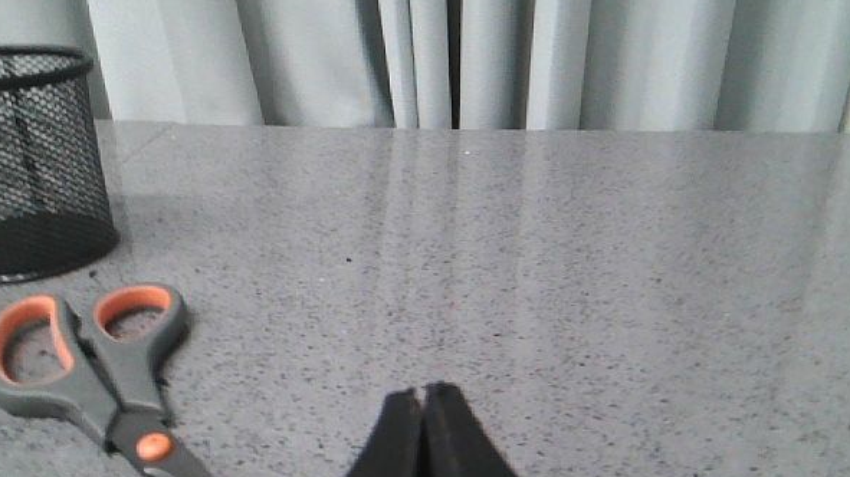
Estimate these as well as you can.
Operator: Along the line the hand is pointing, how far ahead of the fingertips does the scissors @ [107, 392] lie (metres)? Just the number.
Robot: 0.118
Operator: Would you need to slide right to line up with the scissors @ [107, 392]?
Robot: No.
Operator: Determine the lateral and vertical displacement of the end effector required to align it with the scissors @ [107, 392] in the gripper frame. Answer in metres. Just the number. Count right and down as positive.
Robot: [-0.111, 0.063]
